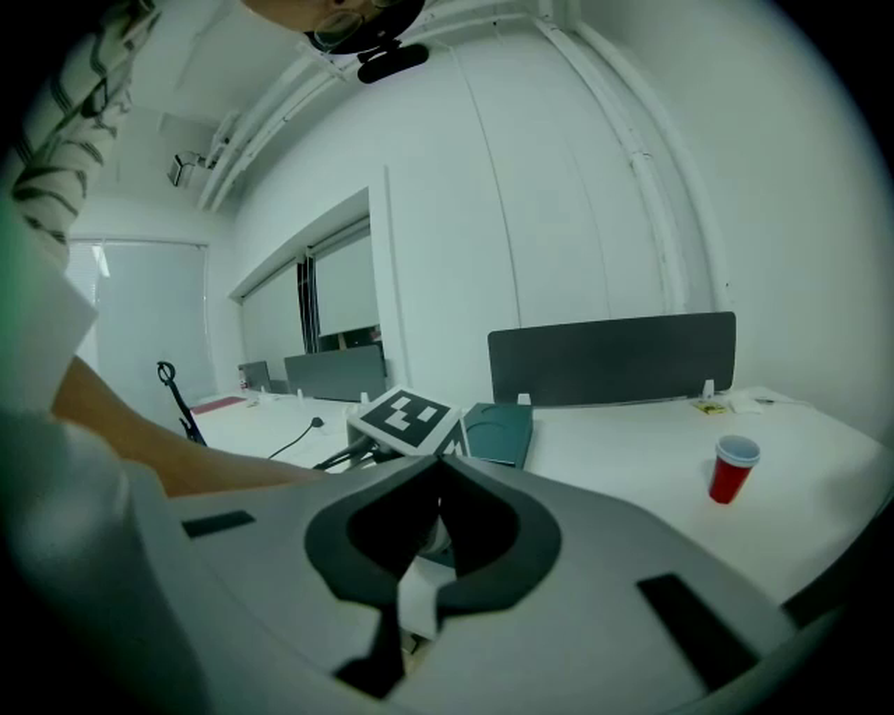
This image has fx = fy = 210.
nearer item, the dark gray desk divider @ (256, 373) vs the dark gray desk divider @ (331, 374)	dark gray desk divider @ (331, 374)
